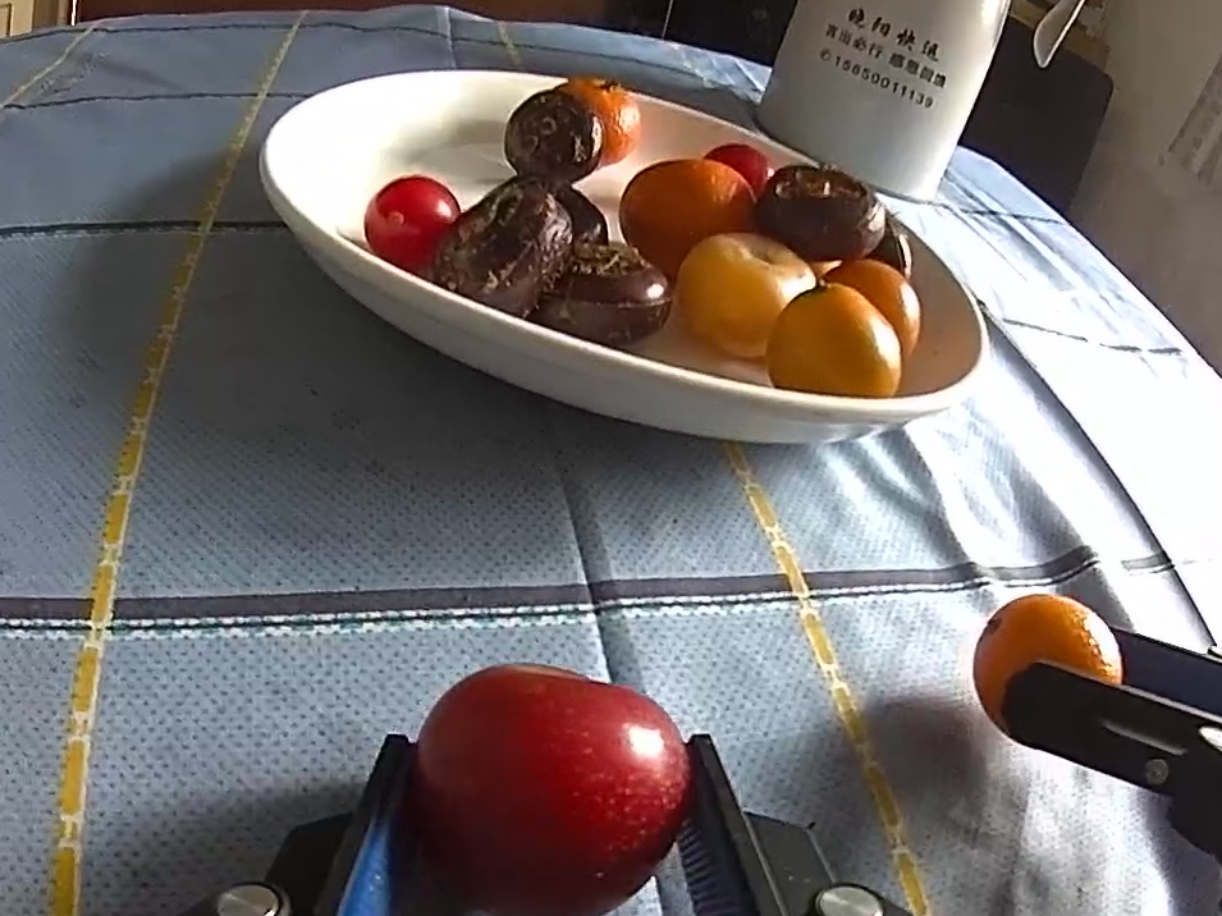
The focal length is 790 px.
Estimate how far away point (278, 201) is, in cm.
18.5
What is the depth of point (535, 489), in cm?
18.9
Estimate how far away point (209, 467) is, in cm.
17.2
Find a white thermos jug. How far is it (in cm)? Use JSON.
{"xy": [893, 31], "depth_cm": 36.8}
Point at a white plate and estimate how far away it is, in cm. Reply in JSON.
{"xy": [439, 123], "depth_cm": 29.8}
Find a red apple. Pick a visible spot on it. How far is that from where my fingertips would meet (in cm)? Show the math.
Where the fingertips would meet: at (544, 771), depth ≈ 13.1 cm
Red apple: at (553, 782), depth ≈ 9.9 cm
Forward = object depth - fingertip depth = 9.9 - 13.1 = -3.2 cm
Right of the fingertips ≈ 0.1 cm
Down from the fingertips ≈ -0.7 cm
Straight-line distance = √(forward² + right² + down²) = √((-3.2)² + 0.1² + (-0.7)²) = 3.3 cm
